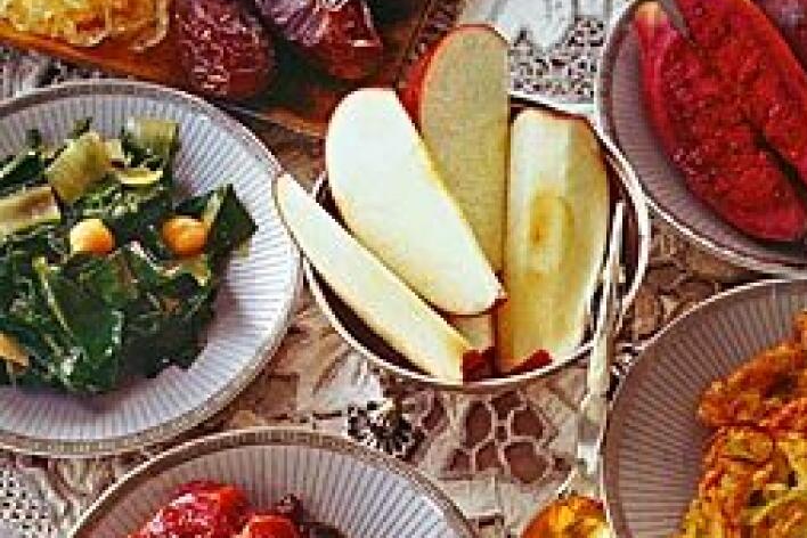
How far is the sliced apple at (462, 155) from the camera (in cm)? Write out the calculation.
Endpoints: (495, 29), (495, 271)
Actual size ≈ 6.1 cm
Size in pixels = 271 - 29 = 242 px
Focal length ≈ 2700 px
Depth = focal length × actual size / size in pixels = 2700 × 6.1 / 242 = 68.1 cm
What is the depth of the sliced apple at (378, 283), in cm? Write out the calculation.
Endpoints: (275, 200), (464, 377)
Actual size ≈ 6.2 cm
Size in pixels = √((464 - 275)² + (377 - 200)²) = 259 px
Depth = focal length × actual size / size in pixels = 2700 × 6.2 / 259 = 64.6 cm
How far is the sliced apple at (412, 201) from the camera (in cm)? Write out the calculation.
Endpoints: (353, 91), (475, 315)
Actual size ≈ 6.3 cm
Size in pixels = √((475 - 353)² + (315 - 91)²) = 255 px
Depth = focal length × actual size / size in pixels = 2700 × 6.3 / 255 = 66.7 cm
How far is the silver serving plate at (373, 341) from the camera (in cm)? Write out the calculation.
Endpoints: (302, 259), (648, 259)
Actual size ≈ 8.4 cm
Size in pixels = 648 - 302 = 346 px
Depth = focal length × actual size / size in pixels = 2700 × 8.4 / 346 = 65.5 cm
